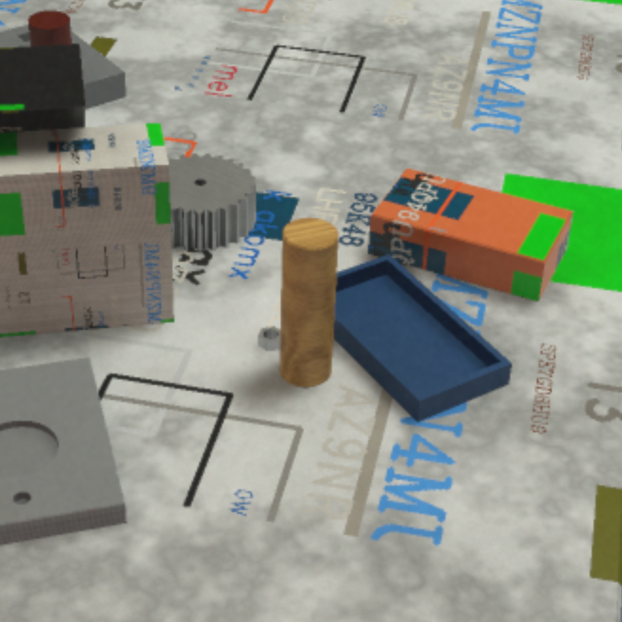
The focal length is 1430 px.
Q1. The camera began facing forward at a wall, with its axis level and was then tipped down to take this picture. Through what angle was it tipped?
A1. ~38 degrees.

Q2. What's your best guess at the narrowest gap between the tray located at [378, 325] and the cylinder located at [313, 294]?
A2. ~0.011 m.

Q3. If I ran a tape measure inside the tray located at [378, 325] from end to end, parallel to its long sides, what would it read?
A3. ~0.081 m.

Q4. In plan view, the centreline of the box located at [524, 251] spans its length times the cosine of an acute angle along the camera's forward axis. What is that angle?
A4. ~67 degrees.

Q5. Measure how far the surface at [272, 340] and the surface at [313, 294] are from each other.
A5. ~0.051 m.

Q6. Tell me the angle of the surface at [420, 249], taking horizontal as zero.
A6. ~90 degrees.

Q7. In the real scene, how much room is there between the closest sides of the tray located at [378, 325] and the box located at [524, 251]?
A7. ~0.010 m.

